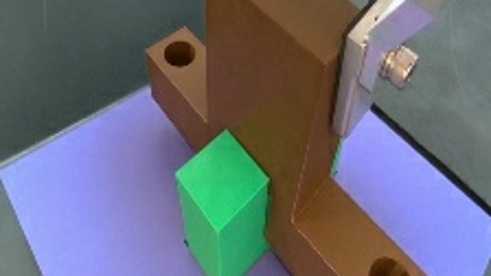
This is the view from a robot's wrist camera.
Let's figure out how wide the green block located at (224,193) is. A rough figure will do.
About 53 mm
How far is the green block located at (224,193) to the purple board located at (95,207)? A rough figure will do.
About 93 mm
